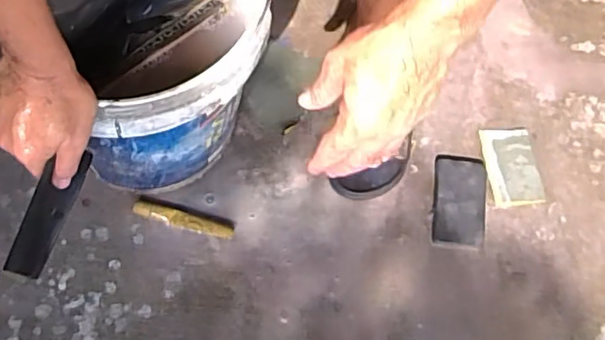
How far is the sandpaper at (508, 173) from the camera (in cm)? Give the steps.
Edges: (502, 129), (521, 205)
Actual size ≈ 11.5 cm
Size in pixels = √((521 - 502)² + (205 - 129)²) = 78 px
Focal length ≈ 580 px
Depth = focal length × actual size / size in pixels = 580 × 11.5 / 78 = 85.5 cm
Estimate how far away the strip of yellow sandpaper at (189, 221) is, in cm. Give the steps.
Edges: (133, 205), (234, 233)
Actual size ≈ 14.5 cm
Size in pixels = √((234 - 133)² + (233 - 205)²) = 105 px
Depth = focal length × actual size / size in pixels = 580 × 14.5 / 105 = 80.1 cm
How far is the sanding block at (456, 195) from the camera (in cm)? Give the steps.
Edges: (462, 156), (457, 246)
Actual size ≈ 12.6 cm
Size in pixels = √((462 - 457)² + (246 - 156)²) = 90 px
Depth = focal length × actual size / size in pixels = 580 × 12.6 / 90 = 81.2 cm
